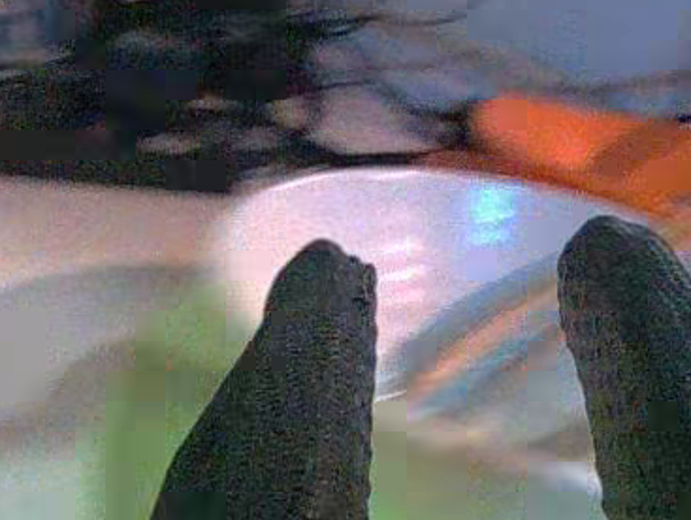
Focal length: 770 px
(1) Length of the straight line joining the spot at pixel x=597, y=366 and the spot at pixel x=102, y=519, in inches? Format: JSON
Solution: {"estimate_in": 5.5}
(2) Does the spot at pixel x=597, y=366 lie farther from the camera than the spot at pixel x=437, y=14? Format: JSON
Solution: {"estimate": false}
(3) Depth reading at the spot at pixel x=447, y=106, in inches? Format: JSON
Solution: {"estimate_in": 22.1}
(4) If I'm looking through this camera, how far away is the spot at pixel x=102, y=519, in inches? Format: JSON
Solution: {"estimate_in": 7.3}
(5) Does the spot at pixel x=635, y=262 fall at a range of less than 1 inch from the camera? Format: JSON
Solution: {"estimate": false}
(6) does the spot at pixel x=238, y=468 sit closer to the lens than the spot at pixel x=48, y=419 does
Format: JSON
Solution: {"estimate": true}
